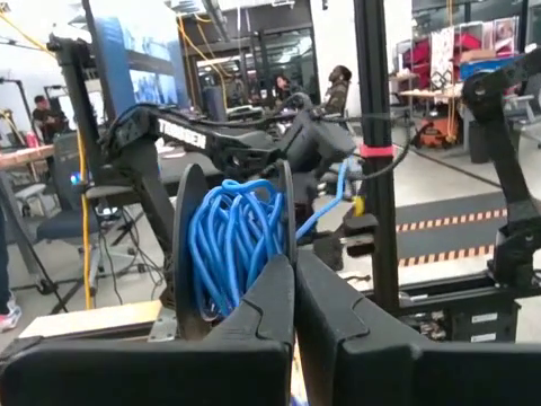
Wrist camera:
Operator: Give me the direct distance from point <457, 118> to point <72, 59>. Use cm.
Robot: 461.0 cm.
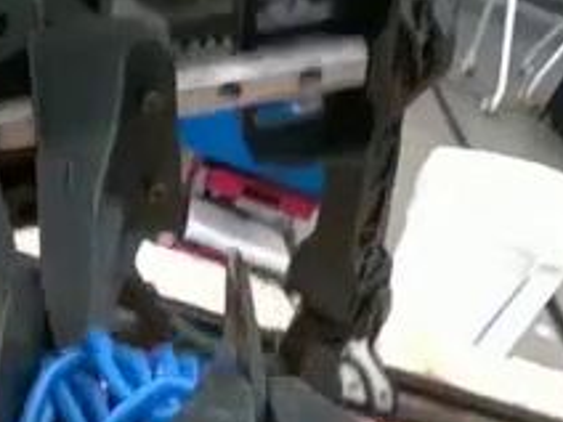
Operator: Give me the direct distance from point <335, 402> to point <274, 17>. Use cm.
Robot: 62.0 cm.
